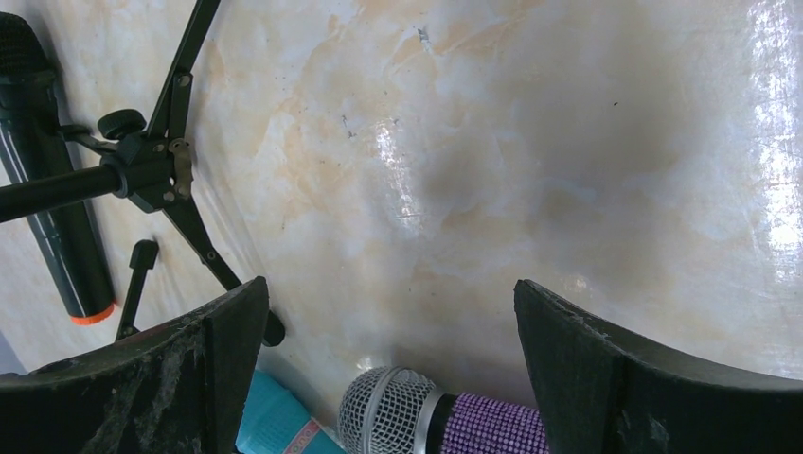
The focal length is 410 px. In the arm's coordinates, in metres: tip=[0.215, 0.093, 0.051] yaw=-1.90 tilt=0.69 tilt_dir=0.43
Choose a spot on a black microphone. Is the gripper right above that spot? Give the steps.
Black microphone: pixel (34, 156)
Going straight down, the gripper lands at: (438, 245)
Offset right in the picture ≈ -0.286 m
Offset up in the picture ≈ 0.015 m
Picture right, in the arm's axes = (cos(yaw), sin(yaw)) = (cos(-1.90), sin(-1.90)) = (-0.323, -0.946)
Picture up, in the arm's axes = (-sin(yaw), cos(yaw)) = (0.946, -0.323)
Move = offset right × picture right + offset up × picture up = -0.286 × (-0.323, -0.946) + 0.015 × (0.946, -0.323) = (0.107, 0.266) m
Target = tip + move = (0.215, 0.093) + (0.107, 0.266) = (0.322, 0.359) m
Distance to move = √(0.107² + 0.266²) = 0.287 m
Lined up (within 0.02 m)? 0.287 ≥ 0.02, so no
